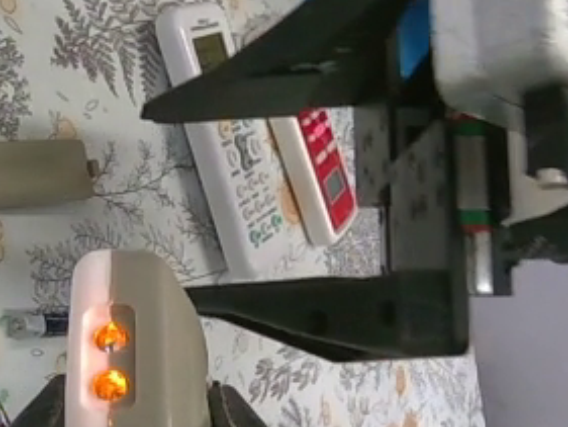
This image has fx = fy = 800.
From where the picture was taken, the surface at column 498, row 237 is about 21 cm away.
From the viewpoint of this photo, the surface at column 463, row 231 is 20 cm away.
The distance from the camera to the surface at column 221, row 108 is 29 cm.
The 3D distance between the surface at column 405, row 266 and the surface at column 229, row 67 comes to 9 cm.
